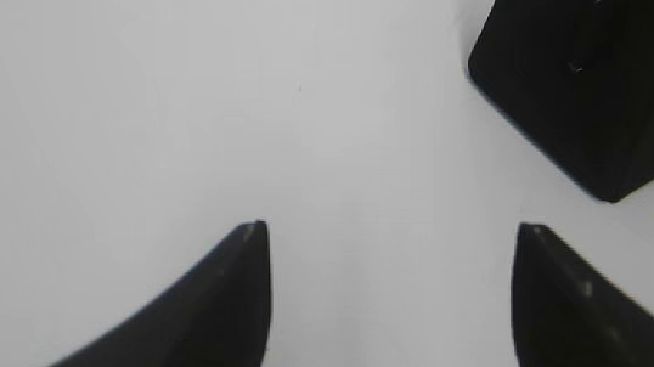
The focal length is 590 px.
Compared with the fingertips, the bag at column 635, row 67 sits off to the side by 6 in to the right.
Measured from the camera, the bag at column 635, row 67 is 13 in away.
